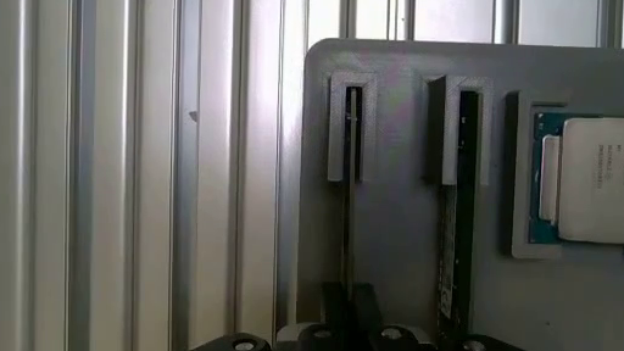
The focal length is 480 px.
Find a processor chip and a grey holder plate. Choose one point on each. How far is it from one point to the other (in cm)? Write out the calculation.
Processor chip: at (611, 179), depth: about 15.8 cm
Grey holder plate: at (395, 244), depth: about 17.2 cm
Offset in the image plane: about 7.3 cm
Depth offset = 17.2 - 15.8 = 1.4 cm
Total distance = sqrt(offset in the image plane^2 + depth offset^2) = sqrt(7.3^2 + 1.4^2) = 7.4 cm
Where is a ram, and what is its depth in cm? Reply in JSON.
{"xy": [351, 182], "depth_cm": 15.5}
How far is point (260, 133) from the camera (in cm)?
18.4
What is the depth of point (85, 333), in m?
0.19
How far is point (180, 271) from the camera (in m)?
0.19
